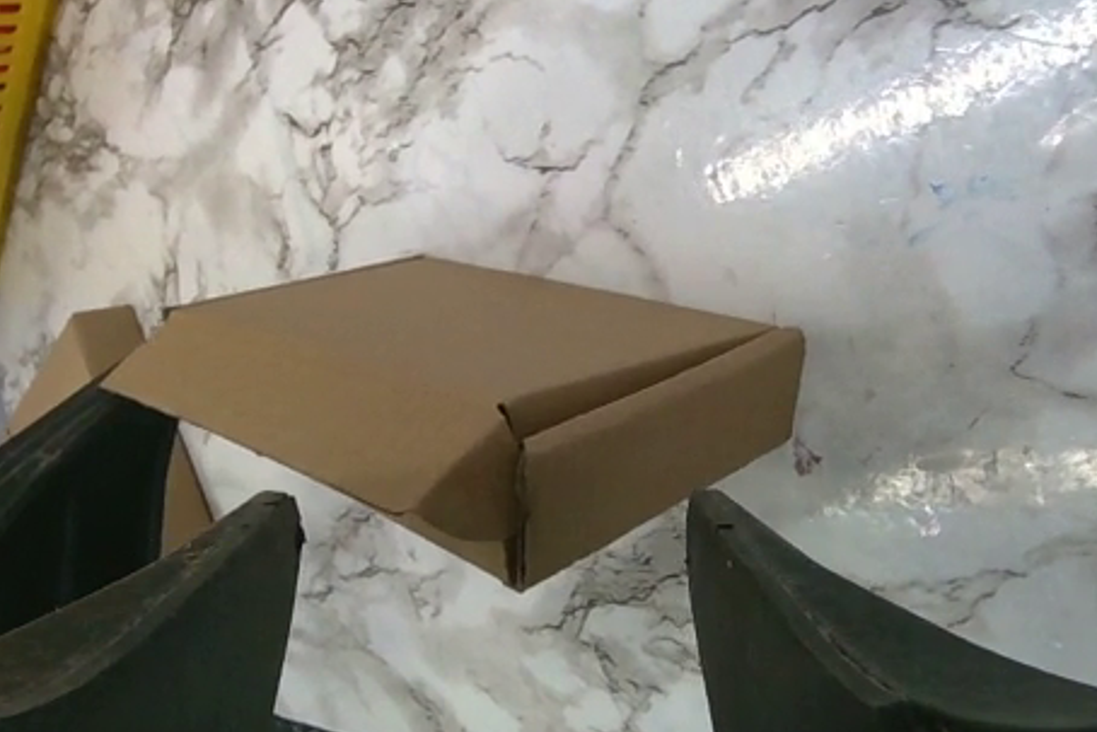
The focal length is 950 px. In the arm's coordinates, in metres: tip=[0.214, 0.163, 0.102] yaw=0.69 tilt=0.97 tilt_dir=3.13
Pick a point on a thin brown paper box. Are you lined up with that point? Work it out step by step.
Thin brown paper box: pixel (518, 416)
Going straight down, the gripper lands at: (517, 506)
Gap right in the picture ≈ -0.003 m
Gap up in the picture ≈ 0.013 m
Picture right, in the arm's axes = (cos(yaw), sin(yaw)) = (cos(0.69), sin(0.69)) = (0.771, 0.637)
Picture up, in the arm's axes = (-sin(yaw), cos(yaw)) = (-0.637, 0.771)
Move = gap right × picture right + gap up × picture up = -0.003 × (0.771, 0.637) + 0.013 × (-0.637, 0.771) = (-0.011, 0.008) m
New position = tip + move = (0.214, 0.163) + (-0.011, 0.008) = (0.203, 0.171) m
Length of the move = √((-0.011)² + 0.008²) = 0.014 m
Lined up (within 0.02 m)? 0.014 < 0.02, so yes
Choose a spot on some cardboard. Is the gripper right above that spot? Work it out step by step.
Cardboard: pixel (95, 339)
Going straight down, the gripper lands at: (517, 506)
Gap right in the picture ≈ -0.367 m
Gap up in the picture ≈ -0.049 m (as if seen from straight overhead; perspective puts the point's pixel above the landing spot)
Picture right, in the arm's axes = (cos(yaw), sin(yaw)) = (cos(0.69), sin(0.69)) = (0.771, 0.637)
Picture up, in the arm's axes = (-sin(yaw), cos(yaw)) = (-0.637, 0.771)
Move = gap right × picture right + gap up × picture up = -0.367 × (0.771, 0.637) + (-0.049) × (-0.637, 0.771) = (-0.252, -0.272) m
New position = tip + move = (0.214, 0.163) + (-0.252, -0.272) = (-0.038, -0.109) m
Length of the move = √((-0.252)² + (-0.272)²) = 0.371 m
Lined up (within 0.02 m)? 0.371 ≥ 0.02, so no
